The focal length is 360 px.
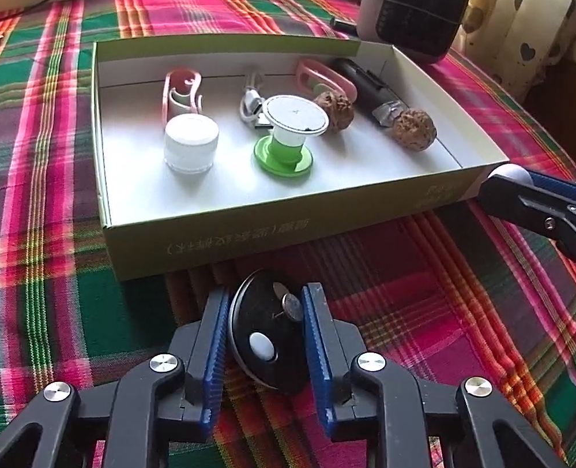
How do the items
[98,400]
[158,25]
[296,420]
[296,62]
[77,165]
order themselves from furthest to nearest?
1. [158,25]
2. [296,62]
3. [77,165]
4. [296,420]
5. [98,400]

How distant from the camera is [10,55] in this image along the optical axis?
7.78 inches

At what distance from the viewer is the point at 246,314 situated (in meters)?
0.111

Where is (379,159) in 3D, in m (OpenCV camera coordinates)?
(0.059, -0.047, 0.219)

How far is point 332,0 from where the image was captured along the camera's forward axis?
1.477 ft

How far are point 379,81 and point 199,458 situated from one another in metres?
0.255

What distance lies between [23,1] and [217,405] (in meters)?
0.442

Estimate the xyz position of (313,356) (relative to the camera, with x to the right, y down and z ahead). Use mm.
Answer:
(7, 33, 92)

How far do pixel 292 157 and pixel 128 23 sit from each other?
0.221 metres

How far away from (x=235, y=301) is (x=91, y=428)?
0.203ft

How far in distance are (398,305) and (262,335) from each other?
0.078 metres

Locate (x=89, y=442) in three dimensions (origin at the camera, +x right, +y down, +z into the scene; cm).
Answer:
(-4.4, 5.0, 6.2)

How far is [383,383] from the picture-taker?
7.4 cm

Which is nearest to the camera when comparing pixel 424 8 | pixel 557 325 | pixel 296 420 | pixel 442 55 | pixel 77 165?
pixel 296 420

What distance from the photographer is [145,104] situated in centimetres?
19.4

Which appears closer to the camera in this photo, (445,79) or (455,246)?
(455,246)

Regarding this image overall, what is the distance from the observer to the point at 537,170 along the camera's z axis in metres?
0.293

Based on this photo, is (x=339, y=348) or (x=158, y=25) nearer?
(x=339, y=348)

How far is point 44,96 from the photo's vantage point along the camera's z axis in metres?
0.180

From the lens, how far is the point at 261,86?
9.19 inches

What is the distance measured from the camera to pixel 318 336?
0.093 m

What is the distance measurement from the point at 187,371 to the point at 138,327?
0.057 m
